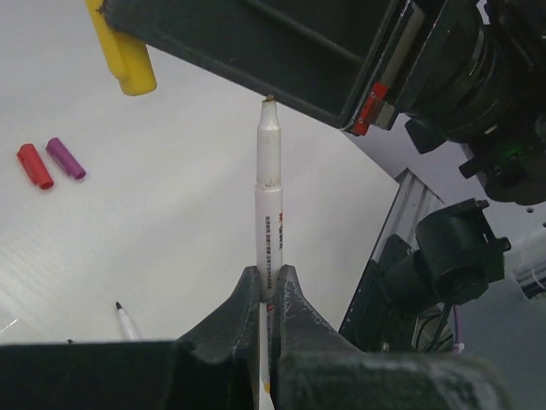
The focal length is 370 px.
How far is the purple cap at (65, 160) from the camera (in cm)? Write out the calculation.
True size ≈ 4.4 cm
Edges: (49, 140), (81, 178)
Size in the image = √((81 − 49)² + (178 − 140)²) = 50 px
Depth = focal length × true size ÷ size in the image = 370 × 4.4 ÷ 50 = 32.6 cm
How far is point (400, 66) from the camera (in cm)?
13.6
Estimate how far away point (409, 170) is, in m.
0.683
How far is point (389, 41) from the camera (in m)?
0.127
